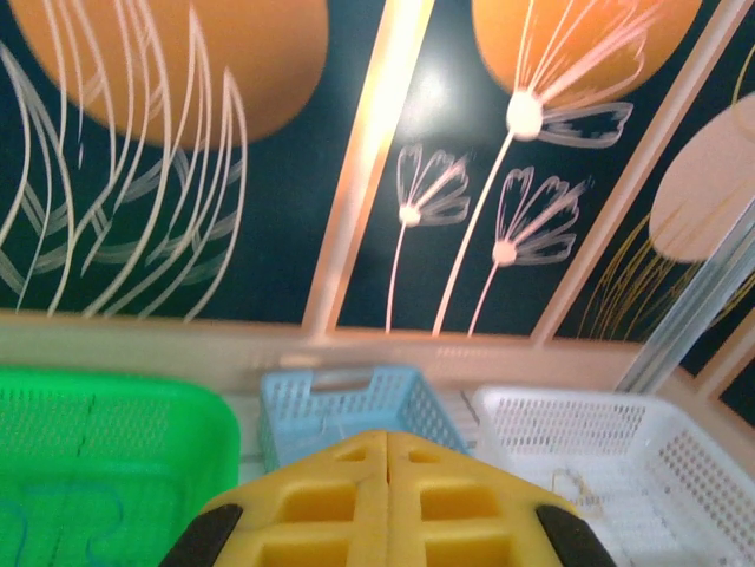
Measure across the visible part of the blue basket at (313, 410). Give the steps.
True size ≈ 21.4 cm
Edges: (260, 422), (442, 405)
Size in the image = √((442 − 260)² + (422 − 405)²) = 183 px
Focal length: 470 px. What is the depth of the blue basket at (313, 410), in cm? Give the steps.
Distance = focal length × true size / size in the image = 470 × 21.4 / 183 = 55.0 cm
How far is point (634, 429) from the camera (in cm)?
67.5
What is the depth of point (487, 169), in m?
0.518
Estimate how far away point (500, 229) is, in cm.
57.0
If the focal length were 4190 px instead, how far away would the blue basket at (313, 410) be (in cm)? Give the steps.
Distance = focal length × true size / size in the image = 4190 × 21.4 / 183 = 490.0 cm
